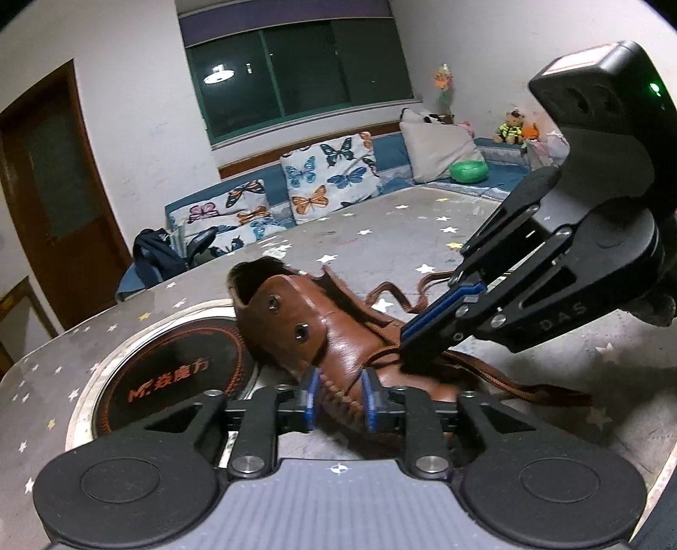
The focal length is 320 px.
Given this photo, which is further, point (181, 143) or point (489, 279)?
point (181, 143)

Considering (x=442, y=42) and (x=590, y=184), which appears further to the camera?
(x=442, y=42)

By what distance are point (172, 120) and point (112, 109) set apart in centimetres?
46.4

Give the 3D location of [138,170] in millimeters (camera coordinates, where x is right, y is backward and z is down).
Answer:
(-1324, -1634, -837)

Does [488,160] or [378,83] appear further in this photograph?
[378,83]

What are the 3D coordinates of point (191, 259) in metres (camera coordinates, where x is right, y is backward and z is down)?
(-0.653, -1.261, -0.168)

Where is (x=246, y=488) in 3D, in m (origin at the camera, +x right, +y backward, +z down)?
(-0.018, -0.050, 0.036)

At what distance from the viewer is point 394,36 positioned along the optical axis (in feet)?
7.802

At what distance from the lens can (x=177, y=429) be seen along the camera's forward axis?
7.8 cm

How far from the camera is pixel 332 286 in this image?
0.716ft

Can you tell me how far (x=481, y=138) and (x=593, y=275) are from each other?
8.930ft

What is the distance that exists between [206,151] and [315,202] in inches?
33.01

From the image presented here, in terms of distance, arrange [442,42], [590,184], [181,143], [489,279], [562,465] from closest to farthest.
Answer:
[562,465] → [590,184] → [489,279] → [181,143] → [442,42]

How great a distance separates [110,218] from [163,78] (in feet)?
3.307

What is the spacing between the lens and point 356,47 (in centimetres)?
233.9

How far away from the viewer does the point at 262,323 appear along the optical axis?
216mm

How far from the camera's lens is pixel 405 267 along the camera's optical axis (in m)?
0.398

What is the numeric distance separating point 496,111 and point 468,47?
0.608m

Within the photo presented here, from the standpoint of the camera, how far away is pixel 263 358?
0.987ft

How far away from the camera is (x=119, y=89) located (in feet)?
4.348

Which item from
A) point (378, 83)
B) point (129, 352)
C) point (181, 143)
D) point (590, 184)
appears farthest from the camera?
point (378, 83)

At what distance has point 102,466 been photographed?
4.5cm

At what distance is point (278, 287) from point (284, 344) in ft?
0.124
